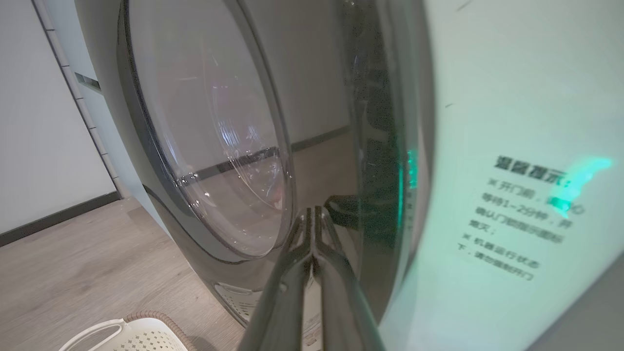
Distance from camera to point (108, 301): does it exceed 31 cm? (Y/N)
Y
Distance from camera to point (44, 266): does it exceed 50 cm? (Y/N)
Y
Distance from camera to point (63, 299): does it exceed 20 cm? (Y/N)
Y
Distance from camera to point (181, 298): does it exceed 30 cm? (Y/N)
Y
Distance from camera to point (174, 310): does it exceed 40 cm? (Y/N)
Y
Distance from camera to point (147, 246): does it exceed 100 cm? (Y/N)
N
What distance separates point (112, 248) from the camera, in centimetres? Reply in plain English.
From the lens, point (112, 248) is about 72.2 cm away.
